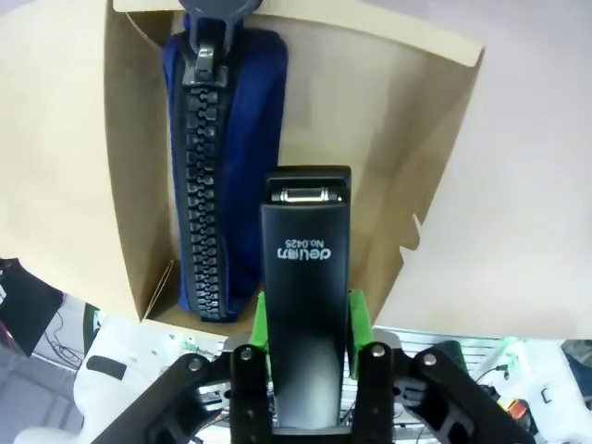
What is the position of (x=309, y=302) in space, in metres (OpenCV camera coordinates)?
(0.004, 0.025, 0.111)

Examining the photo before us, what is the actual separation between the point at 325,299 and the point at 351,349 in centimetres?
2.3

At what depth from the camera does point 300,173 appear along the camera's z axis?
10.9 cm

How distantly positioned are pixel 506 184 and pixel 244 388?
10.83 inches

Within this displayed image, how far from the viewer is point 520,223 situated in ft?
0.907

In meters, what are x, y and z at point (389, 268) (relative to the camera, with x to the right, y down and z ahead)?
(0.067, 0.029, 0.235)

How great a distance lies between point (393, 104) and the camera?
226mm

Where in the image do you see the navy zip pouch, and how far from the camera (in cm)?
[227,166], 17.7 cm

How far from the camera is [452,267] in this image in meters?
0.309

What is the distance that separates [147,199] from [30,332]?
1966 millimetres

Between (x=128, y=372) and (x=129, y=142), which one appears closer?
(x=129, y=142)

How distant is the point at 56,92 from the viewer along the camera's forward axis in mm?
151

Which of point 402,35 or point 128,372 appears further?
point 128,372

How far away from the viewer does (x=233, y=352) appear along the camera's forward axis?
104mm

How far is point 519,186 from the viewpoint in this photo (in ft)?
0.837

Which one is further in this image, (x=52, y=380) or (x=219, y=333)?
(x=52, y=380)

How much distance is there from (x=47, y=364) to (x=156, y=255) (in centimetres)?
352.9

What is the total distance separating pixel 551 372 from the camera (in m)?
0.501
